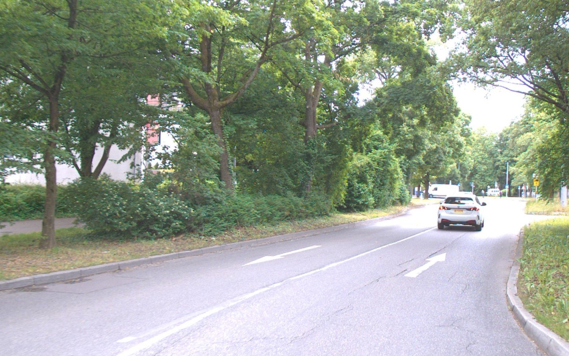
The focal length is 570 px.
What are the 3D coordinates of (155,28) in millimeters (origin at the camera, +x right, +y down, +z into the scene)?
(-2470, -2725, 11066)

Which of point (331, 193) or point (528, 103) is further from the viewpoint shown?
point (331, 193)

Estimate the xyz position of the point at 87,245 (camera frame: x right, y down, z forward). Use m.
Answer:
(-4.43, 1.45, 13.02)

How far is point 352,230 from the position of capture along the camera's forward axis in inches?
878

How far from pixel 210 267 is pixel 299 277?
2.28 meters

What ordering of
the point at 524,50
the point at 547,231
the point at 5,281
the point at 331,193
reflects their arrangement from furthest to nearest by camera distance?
the point at 331,193, the point at 547,231, the point at 524,50, the point at 5,281

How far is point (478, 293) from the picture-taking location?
28.7 feet

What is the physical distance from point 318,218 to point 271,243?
7.12 m

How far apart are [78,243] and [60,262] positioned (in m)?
2.84

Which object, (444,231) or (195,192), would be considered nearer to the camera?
(195,192)

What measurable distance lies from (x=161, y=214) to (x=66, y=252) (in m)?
2.83

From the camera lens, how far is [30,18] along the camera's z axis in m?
10.4

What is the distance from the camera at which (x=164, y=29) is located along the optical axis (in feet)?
36.7

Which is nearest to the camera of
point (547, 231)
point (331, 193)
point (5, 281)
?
point (5, 281)

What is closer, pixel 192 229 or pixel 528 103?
pixel 192 229

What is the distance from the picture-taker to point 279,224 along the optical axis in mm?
19798

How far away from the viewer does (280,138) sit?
965 inches

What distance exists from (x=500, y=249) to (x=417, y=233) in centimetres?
510

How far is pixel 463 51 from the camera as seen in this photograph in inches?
727

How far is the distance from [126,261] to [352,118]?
17.1 meters

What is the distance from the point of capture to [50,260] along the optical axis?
10.6 m

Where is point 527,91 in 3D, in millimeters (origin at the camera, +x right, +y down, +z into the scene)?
(8313, -2828, 19365)

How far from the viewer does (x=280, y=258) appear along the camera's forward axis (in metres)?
12.9
